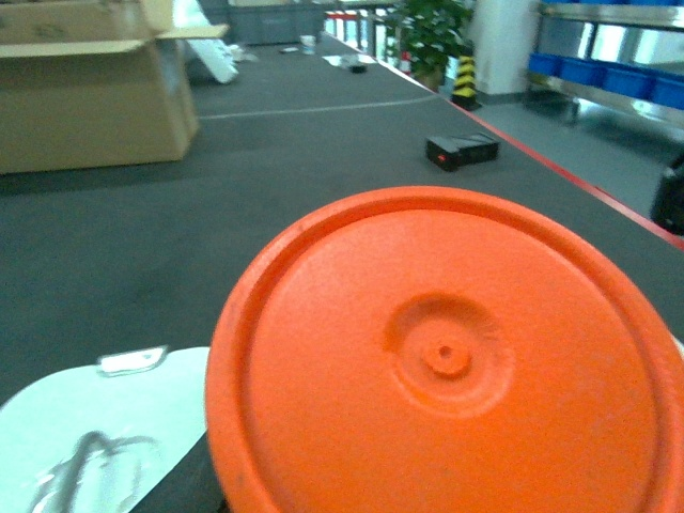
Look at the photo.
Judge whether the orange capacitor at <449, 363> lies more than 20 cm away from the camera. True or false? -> false
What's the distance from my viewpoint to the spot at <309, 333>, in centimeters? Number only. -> 7.6
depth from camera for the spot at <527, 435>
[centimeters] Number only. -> 6.8
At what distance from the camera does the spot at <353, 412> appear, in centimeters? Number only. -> 7.0
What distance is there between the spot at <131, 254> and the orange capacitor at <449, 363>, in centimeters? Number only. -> 67.4
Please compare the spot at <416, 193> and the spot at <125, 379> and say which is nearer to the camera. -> spot at <416, 193>
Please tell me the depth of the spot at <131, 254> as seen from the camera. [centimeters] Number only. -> 65.1
